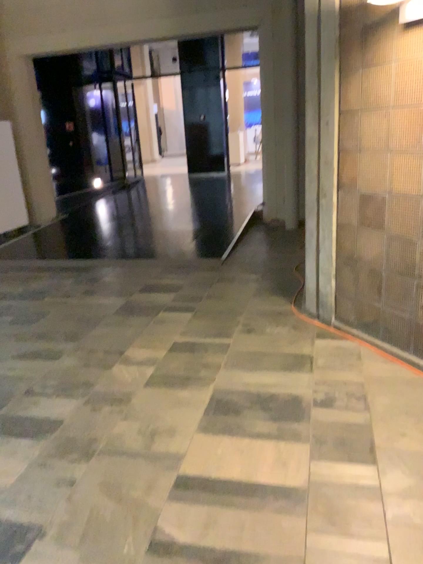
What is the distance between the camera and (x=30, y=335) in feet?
12.6

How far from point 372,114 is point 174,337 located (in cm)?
207

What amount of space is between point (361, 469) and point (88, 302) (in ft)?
9.96

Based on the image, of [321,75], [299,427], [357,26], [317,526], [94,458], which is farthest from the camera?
[321,75]

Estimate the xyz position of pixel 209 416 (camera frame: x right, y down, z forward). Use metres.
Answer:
(-0.01, 0.78, 2.60)

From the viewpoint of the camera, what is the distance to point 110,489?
84.4 inches

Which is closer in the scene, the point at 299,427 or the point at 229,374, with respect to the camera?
the point at 299,427

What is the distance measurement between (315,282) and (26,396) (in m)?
2.24

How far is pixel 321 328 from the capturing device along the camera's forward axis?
356cm

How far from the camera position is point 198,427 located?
251 cm

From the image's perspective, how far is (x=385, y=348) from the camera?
10.2 ft

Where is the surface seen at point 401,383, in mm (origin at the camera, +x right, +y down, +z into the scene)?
(1121, 633, 2766)

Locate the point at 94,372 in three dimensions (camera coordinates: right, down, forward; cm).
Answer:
(-78, 65, 317)

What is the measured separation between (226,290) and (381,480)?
2.81m

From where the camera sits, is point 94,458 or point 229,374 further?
point 229,374

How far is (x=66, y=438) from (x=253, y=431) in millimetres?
996

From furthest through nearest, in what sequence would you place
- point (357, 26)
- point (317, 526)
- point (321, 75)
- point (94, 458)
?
point (321, 75) > point (357, 26) > point (94, 458) > point (317, 526)

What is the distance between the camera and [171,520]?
1.94m

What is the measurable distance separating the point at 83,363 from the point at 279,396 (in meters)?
1.41

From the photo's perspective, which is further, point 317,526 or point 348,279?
point 348,279

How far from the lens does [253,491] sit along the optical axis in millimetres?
2055

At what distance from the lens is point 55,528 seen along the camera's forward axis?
1.96 meters

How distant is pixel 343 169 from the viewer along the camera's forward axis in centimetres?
325
